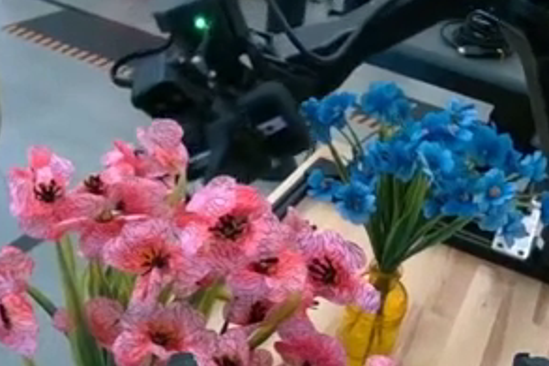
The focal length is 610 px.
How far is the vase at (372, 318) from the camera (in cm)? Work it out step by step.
Actual size ≈ 6.1 cm
Edges: (345, 310), (400, 328)
Size in the image = √((400 − 345)² + (328 − 310)²) = 58 px
Distance from the camera = focal length × actual size / size in the image = 610 × 6.1 / 58 = 64.2 cm
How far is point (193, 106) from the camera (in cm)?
50.4
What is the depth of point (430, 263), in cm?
83.1
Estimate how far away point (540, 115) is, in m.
0.67
